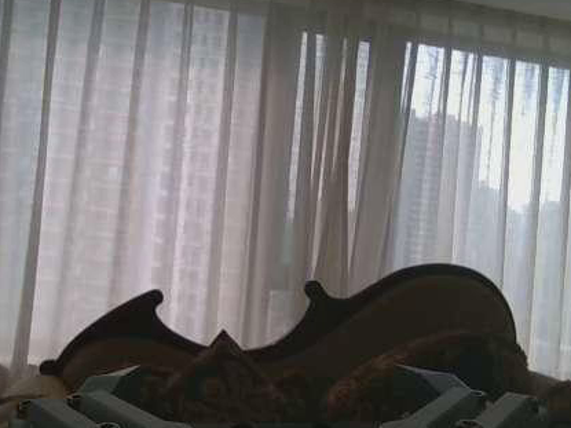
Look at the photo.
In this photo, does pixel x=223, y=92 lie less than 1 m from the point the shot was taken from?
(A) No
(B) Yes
A
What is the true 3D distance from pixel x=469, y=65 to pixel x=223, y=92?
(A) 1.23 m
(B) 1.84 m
A
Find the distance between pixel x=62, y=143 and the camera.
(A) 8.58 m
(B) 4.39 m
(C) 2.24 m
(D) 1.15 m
C
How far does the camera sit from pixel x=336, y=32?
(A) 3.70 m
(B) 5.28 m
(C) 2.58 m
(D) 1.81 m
C
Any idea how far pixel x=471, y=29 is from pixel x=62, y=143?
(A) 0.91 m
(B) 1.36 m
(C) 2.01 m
C
